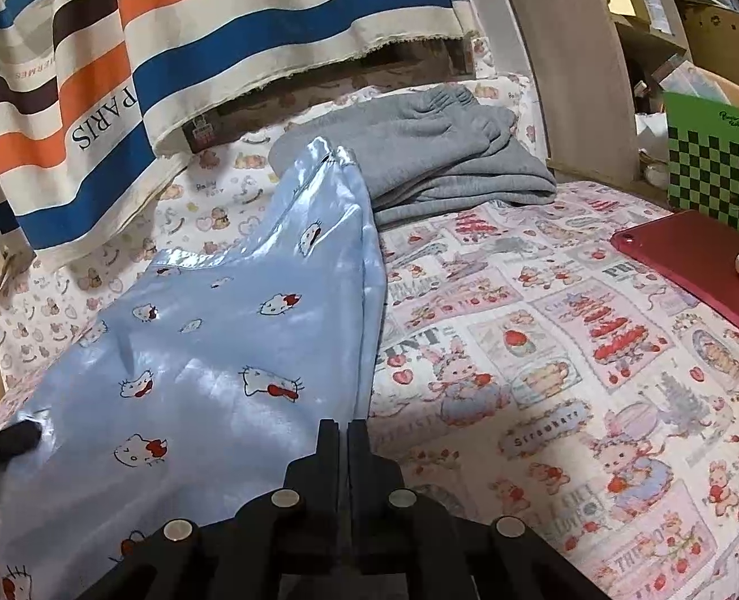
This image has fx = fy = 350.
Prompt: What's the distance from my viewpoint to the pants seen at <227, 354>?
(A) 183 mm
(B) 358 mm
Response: (A)

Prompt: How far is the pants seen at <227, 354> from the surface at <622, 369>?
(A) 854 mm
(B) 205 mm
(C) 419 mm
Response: (B)

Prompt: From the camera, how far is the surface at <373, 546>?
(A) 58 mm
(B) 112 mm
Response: (A)

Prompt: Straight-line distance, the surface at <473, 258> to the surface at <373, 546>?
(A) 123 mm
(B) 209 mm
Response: (B)

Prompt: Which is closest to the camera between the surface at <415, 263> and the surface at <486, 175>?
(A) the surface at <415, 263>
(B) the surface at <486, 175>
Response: (A)

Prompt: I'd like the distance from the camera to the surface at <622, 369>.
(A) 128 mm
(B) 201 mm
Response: (A)

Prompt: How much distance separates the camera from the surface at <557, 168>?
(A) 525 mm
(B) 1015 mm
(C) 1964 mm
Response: (A)

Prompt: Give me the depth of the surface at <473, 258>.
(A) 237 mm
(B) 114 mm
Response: (A)

